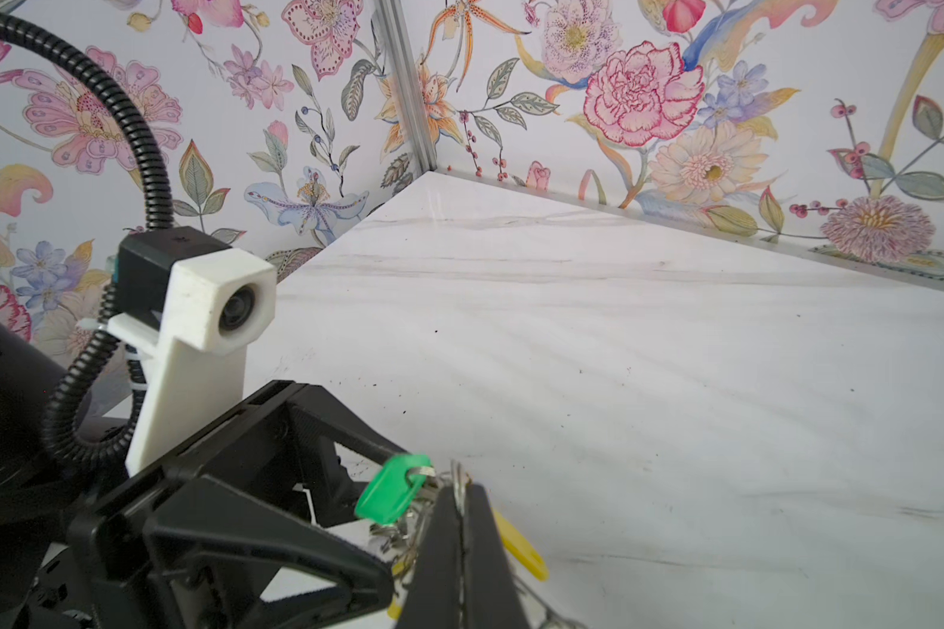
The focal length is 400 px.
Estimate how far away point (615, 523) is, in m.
0.330
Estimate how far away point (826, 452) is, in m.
0.338
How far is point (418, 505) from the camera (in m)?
0.160
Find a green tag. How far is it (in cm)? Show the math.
Location: (387, 497)
Opposite edges: (376, 475), (412, 500)
Apparent span = √((412 - 376)² + (500 - 475)²) = 44 px
Actual span ≈ 1.8 cm
Distance = focal length · actual span / apparent span = 400 · 1.8 / 44 = 16.4 cm
